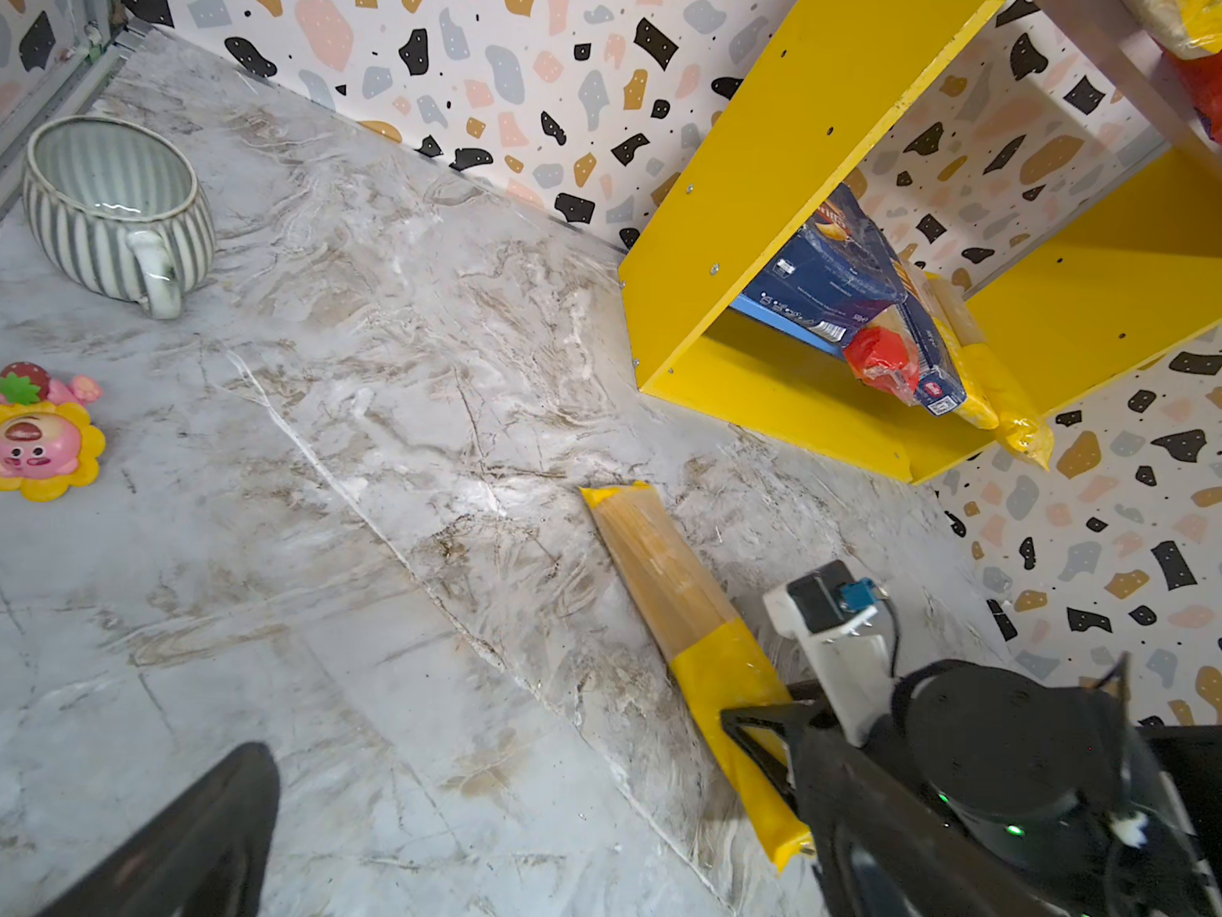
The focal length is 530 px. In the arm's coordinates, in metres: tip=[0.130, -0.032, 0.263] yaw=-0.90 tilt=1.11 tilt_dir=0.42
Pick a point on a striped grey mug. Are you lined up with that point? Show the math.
Striped grey mug: at (91, 221)
Where the gripper would land if lowered vertically: (322, 829)
Offset right in the picture ≈ -0.199 m
Offset up in the picture ≈ 0.285 m
Picture right, in the arm's axes = (cos(yaw), sin(yaw)) = (cos(-0.90), sin(-0.90)) = (0.622, -0.783)
Picture up, in the arm's axes = (-sin(yaw), cos(yaw)) = (0.783, 0.622)
Move = offset right × picture right + offset up × picture up = -0.199 × (0.622, -0.783) + 0.285 × (0.783, 0.622) = (0.099, 0.333) m
New position = tip + move = (0.130, -0.032) + (0.099, 0.333) = (0.229, 0.301) m
Distance to move = √(0.099² + 0.333²) = 0.347 m
Lined up (within 0.02 m)? 0.347 ≥ 0.02, so no
